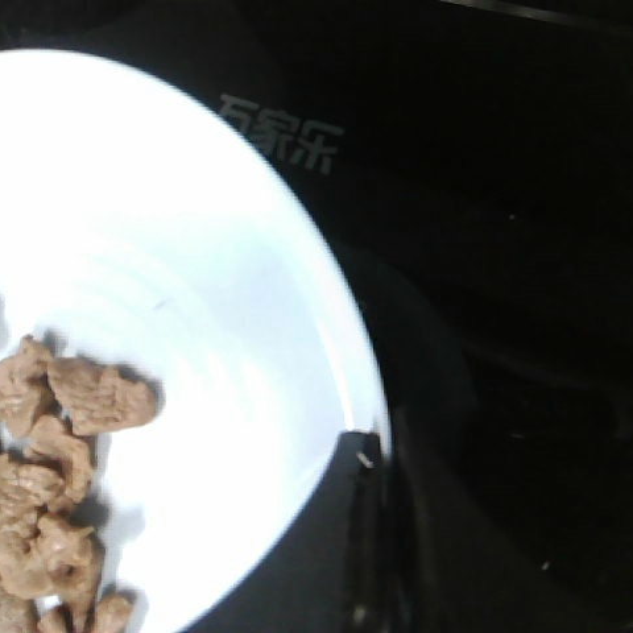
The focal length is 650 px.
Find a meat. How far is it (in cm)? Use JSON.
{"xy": [100, 401], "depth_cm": 14.6}
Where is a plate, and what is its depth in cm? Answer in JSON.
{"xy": [129, 234], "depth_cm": 14.3}
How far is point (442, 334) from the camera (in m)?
0.176
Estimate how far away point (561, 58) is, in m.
0.181
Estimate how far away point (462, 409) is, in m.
0.171
